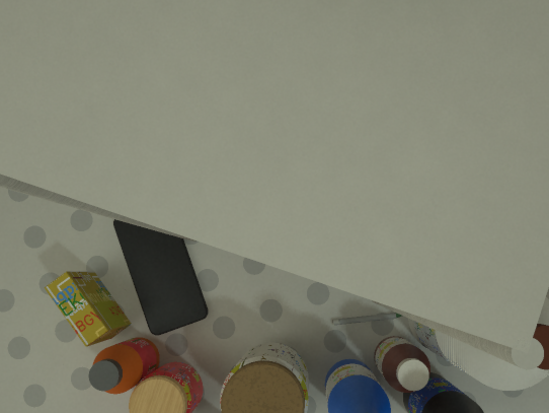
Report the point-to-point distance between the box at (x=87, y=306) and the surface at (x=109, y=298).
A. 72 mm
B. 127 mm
A
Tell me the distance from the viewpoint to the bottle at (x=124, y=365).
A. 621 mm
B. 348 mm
A
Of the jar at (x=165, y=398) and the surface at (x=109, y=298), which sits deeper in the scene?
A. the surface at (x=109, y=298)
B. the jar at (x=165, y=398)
A
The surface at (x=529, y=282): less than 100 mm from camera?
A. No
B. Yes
A
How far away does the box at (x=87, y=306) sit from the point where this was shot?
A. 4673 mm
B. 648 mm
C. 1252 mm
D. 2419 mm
B
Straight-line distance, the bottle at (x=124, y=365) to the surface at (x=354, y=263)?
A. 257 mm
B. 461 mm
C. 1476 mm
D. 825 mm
B
